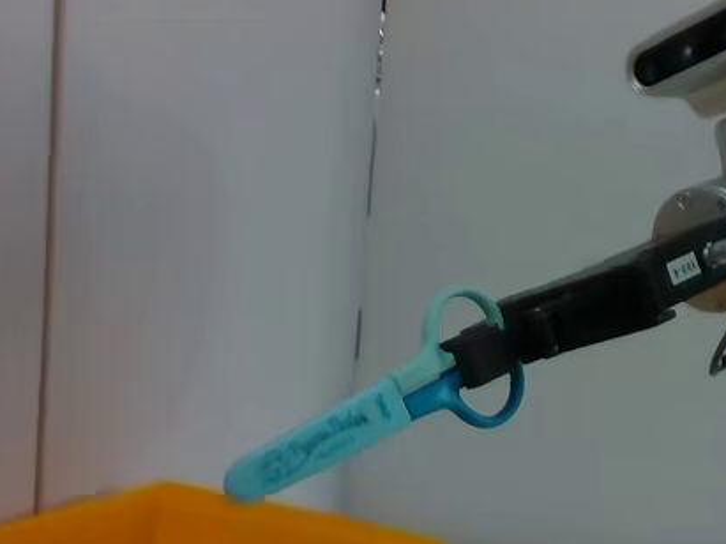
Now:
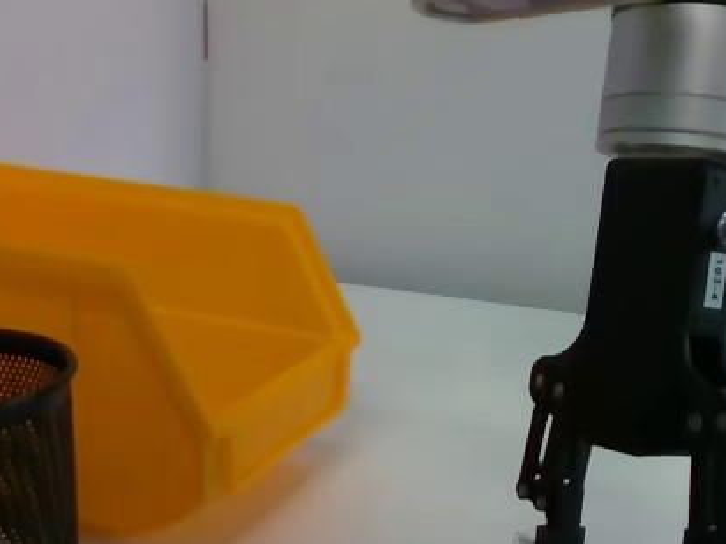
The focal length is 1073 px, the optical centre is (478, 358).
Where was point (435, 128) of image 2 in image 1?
[562, 427]
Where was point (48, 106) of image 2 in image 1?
[222, 418]
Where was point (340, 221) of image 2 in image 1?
[468, 509]
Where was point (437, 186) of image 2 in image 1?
[561, 481]
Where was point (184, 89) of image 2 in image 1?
[336, 386]
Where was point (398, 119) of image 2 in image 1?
[527, 418]
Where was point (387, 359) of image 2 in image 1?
out of view
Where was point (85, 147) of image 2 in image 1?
[248, 449]
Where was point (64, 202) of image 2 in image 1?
[234, 524]
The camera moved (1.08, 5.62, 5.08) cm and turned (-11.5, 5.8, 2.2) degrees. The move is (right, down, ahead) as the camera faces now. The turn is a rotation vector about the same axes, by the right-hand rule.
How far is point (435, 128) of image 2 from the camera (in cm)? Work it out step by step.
Match in image 1: (562, 427)
Lens distortion: small
With the camera's turn undone = (562, 427) rotated by (11.5, -5.8, -2.2) degrees = (452, 209)
Shift in y = 209 − 128 = 81 px
Pixels from centre = 209 − 358 = -149 px
Depth = (focal length × move down − pixels from centre × move ahead) ÷ shift = (1073 × 5.62 − (-149) × 5.08) ÷ 81 = (6030.26 − (-756.92)) ÷ 81 = 6787.18 ÷ 81 = 83.8 cm
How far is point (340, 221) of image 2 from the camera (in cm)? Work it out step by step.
Match in image 1: (468, 509)
Lens distortion: small
With the camera's turn undone = (468, 509) rotated by (11.5, -5.8, -2.2) degrees = (361, 295)
Shift in y = 295 − 221 = 74 px
Pixels from centre = 295 − 358 = -63 px
Depth = (focal length × move down − pixels from centre × move ahead) ÷ shift = (1073 × 5.62 − (-63) × 5.08) ÷ 74 = (6030.26 − (-320.04)) ÷ 74 = 6350.3 ÷ 74 = 85.8 cm
